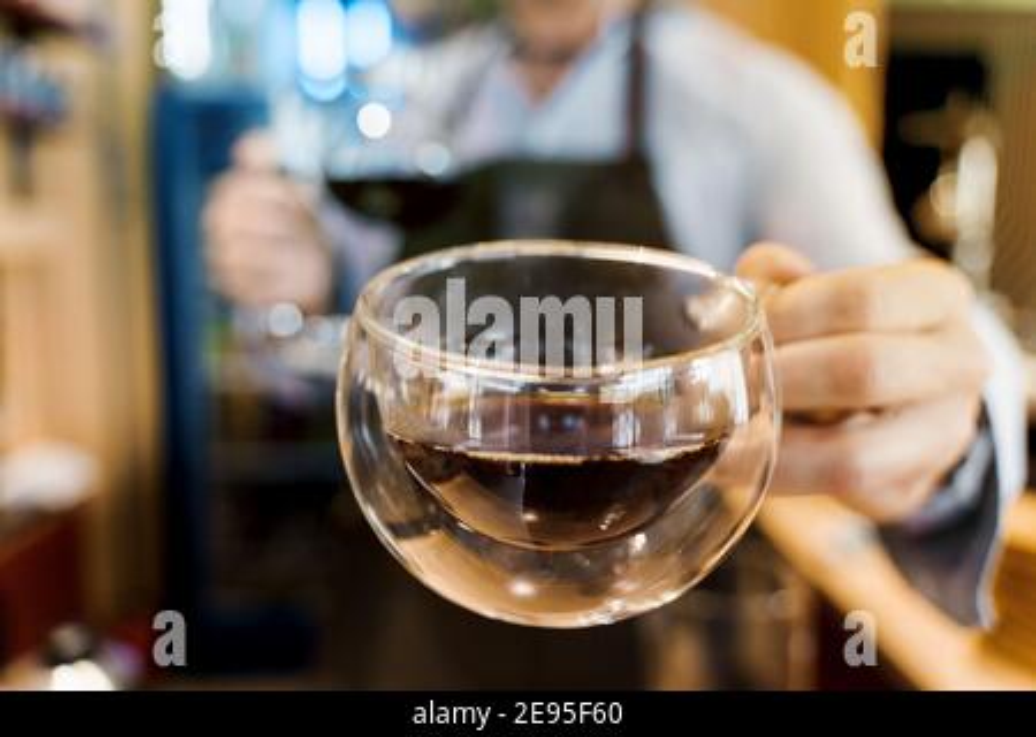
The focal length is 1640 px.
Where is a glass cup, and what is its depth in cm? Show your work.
Location: (558, 427)
Endpoints: (341, 413), (774, 436)
Size in pixels = sqrt((774 - 341)**2 + (436 - 413)**2) = 434 px
True size ~ 9.1 cm
Depth = focal length * true size / size in pixels = 1640 * 9.1 / 434 = 34.4 cm
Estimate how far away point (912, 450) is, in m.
0.393
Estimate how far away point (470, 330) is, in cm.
37.6
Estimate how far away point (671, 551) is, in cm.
34.5
